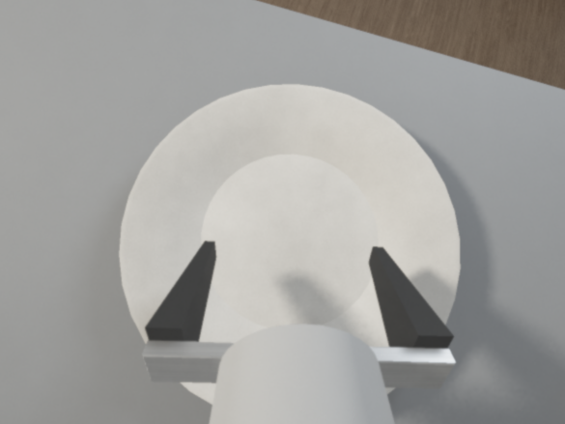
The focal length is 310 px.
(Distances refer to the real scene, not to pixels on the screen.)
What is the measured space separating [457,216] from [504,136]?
0.233ft

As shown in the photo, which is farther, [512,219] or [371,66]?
[371,66]

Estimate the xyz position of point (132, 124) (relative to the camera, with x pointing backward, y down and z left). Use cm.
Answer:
(-21.6, -6.1, 10.3)

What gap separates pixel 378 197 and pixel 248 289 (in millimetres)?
99

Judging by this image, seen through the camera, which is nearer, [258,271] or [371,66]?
[258,271]

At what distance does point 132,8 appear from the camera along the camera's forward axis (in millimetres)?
238

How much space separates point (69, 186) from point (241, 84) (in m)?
0.135

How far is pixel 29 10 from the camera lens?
0.773 ft

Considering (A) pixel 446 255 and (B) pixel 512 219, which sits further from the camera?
(B) pixel 512 219

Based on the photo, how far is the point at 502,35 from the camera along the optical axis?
126.3cm

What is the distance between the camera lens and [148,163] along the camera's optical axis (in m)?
0.188

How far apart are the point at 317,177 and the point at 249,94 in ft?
0.226

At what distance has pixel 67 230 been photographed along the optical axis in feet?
0.648

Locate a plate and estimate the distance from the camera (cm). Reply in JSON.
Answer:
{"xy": [288, 215], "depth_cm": 19.9}

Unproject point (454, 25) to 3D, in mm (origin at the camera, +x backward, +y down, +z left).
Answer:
(-1269, -758, -698)

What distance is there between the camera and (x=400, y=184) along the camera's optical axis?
0.196 m

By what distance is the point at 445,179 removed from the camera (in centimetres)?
21.1

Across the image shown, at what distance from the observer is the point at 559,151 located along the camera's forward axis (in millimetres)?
218
